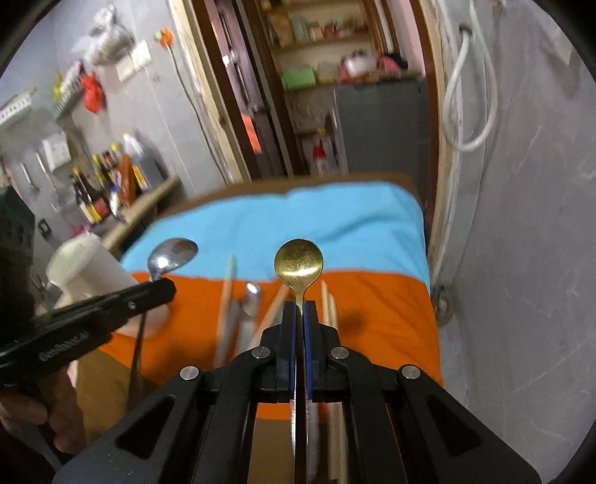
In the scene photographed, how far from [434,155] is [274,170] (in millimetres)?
980

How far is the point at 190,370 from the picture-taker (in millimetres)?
64

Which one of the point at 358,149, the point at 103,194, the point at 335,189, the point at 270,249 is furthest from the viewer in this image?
the point at 358,149

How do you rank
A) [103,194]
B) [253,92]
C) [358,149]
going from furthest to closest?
[253,92], [358,149], [103,194]

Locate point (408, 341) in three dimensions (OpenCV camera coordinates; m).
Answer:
(0.099, 0.081, 0.172)

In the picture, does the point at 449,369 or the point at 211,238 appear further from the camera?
the point at 449,369

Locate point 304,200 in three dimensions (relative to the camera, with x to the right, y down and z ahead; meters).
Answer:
(0.013, -0.070, 0.324)

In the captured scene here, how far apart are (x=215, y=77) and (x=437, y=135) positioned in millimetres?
736

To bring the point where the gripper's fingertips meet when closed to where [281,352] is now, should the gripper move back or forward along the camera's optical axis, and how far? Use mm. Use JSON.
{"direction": "back", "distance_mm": 50}

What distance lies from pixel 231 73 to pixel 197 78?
0.703m

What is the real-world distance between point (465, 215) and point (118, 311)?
922 mm

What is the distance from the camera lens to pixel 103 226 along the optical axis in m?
0.638

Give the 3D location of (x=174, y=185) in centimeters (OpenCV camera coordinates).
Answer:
(-46.8, -24.6, 77.7)

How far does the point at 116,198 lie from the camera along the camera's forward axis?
668 mm

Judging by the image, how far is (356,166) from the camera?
99.6 cm

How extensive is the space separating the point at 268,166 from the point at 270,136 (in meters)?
0.201

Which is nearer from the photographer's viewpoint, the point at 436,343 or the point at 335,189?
the point at 436,343

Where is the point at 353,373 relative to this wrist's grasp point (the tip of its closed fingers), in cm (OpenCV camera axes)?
(1.8, 0.4, -6.4)

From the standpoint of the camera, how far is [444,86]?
1.365ft

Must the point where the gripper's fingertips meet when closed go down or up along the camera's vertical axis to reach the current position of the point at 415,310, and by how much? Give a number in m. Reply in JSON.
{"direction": "down", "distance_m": 0.023}

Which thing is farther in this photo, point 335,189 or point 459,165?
point 459,165

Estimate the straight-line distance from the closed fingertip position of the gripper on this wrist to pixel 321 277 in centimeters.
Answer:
12.0

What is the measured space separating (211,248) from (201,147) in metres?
0.521

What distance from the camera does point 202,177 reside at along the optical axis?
748mm

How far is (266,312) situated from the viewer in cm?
22.8

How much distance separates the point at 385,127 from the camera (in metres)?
0.845

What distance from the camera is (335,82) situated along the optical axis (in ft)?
4.602
